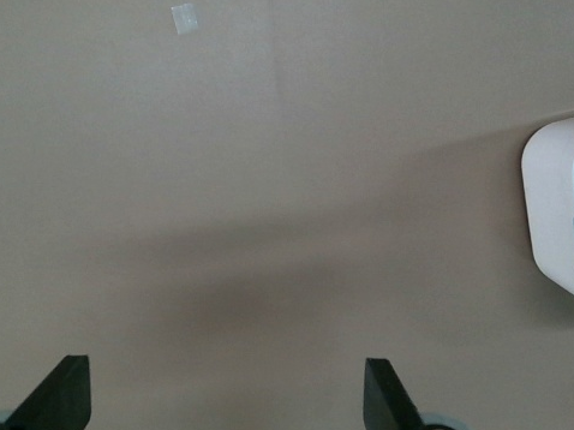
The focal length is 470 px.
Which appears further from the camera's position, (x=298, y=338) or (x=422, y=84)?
(x=298, y=338)

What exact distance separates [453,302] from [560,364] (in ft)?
0.56

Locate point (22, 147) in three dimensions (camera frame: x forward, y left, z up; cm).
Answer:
(50.4, 30.0, 7.7)

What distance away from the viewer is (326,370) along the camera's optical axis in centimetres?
60.0

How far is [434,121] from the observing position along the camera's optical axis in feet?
1.78

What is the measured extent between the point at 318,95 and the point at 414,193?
16.3cm

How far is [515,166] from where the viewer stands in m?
0.56

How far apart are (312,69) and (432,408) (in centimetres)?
45.7

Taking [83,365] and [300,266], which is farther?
[300,266]

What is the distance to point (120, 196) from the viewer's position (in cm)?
52.7

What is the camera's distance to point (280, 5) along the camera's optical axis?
49.7 centimetres

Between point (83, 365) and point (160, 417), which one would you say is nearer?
point (83, 365)

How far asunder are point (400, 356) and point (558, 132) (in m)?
0.32

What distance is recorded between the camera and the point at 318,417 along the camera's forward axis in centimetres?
61.4

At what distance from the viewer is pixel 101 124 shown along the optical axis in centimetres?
50.7

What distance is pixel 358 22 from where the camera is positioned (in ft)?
1.67

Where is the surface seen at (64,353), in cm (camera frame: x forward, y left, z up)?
(56.4, 27.5, -17.1)

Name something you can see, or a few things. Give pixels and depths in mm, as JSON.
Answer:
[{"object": "box", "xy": [561, 213], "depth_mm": 477}]
